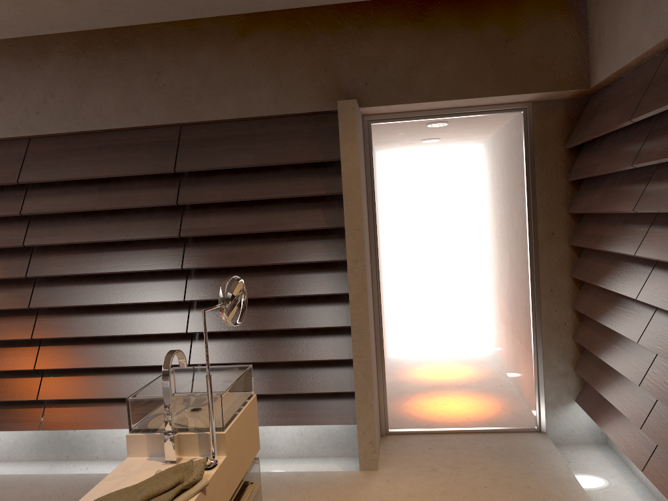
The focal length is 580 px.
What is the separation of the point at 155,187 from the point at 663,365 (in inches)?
109

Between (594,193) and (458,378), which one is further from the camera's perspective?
(458,378)

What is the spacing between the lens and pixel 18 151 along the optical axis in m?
3.57

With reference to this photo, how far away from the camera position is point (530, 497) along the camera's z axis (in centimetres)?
276

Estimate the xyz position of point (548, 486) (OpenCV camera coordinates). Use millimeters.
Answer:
(1058, 1164, 2855)

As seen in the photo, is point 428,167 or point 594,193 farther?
point 428,167

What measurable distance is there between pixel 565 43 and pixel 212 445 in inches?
107

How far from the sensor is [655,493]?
2824 mm

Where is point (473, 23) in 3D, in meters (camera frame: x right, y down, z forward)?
(0.77, -1.25, 3.19)

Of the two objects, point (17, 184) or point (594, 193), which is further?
point (17, 184)

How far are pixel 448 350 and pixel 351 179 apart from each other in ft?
4.21

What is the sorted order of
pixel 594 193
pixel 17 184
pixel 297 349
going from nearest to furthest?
pixel 594 193
pixel 297 349
pixel 17 184

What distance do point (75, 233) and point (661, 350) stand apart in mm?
3124

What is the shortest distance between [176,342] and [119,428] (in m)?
0.62

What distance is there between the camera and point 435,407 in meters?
3.62

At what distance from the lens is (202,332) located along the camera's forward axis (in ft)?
11.2

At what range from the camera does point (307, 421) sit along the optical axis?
11.0 feet

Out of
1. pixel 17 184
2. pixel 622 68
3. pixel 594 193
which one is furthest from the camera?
pixel 17 184

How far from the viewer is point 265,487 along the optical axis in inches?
119

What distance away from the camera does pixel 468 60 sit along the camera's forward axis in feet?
10.5

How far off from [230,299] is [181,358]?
0.89 feet

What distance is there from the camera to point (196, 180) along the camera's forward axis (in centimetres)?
342

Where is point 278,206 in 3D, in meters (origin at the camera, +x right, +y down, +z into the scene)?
(-0.33, -0.26, 3.37)
